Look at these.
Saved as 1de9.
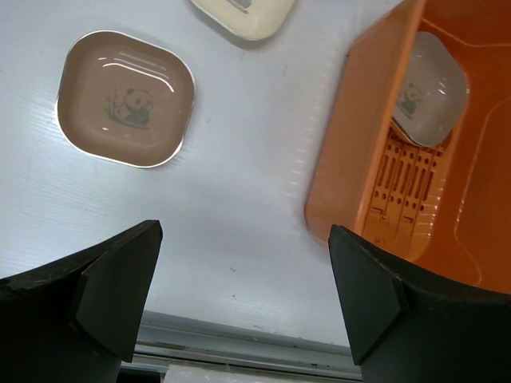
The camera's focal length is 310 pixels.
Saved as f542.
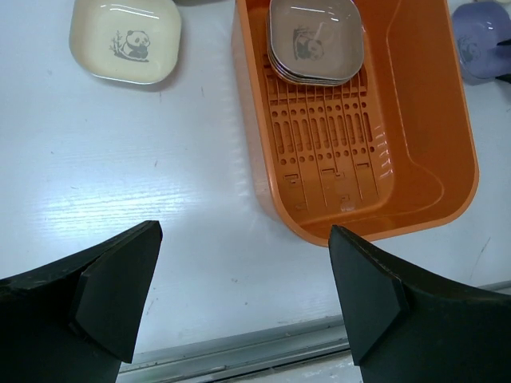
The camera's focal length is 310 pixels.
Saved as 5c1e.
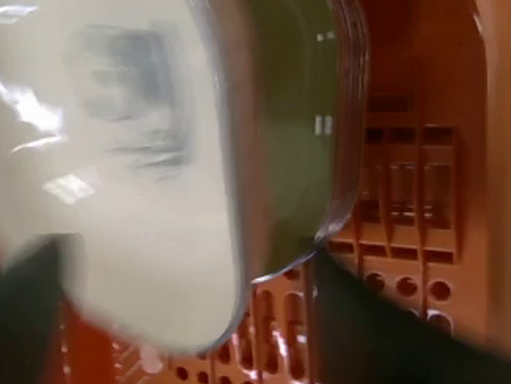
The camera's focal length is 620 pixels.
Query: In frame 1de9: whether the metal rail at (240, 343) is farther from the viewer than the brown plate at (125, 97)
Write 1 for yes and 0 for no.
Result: 1
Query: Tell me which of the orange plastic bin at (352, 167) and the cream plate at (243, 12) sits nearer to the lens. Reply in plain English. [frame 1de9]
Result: Between the orange plastic bin at (352, 167) and the cream plate at (243, 12), the one that comes first in depth is the orange plastic bin.
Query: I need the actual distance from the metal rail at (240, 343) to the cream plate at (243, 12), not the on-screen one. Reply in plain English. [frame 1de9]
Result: The 3D distance between the metal rail at (240, 343) and the cream plate at (243, 12) comes to 47.6 centimeters.
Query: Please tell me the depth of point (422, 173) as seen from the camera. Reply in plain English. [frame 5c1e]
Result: The camera is separated from point (422, 173) by 29.3 centimeters.
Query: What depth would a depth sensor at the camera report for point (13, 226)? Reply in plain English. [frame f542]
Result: As far as I can tell, point (13, 226) is 41.9 centimeters from the camera.
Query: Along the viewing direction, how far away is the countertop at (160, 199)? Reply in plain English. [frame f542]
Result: The camera is separated from the countertop at (160, 199) by 46.3 centimeters.
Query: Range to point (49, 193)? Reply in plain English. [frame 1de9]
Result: The distance from the camera to point (49, 193) is 37.6 centimeters.
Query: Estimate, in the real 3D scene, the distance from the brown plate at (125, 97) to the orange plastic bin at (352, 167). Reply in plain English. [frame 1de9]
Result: A straight line from the brown plate at (125, 97) to the orange plastic bin at (352, 167) would be 28.7 centimeters long.
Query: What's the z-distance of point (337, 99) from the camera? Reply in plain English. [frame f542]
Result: From the lens, point (337, 99) is about 51.8 centimeters away.
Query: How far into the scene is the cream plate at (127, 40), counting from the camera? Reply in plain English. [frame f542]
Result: Measured from the camera, the cream plate at (127, 40) is 46.5 centimeters away.
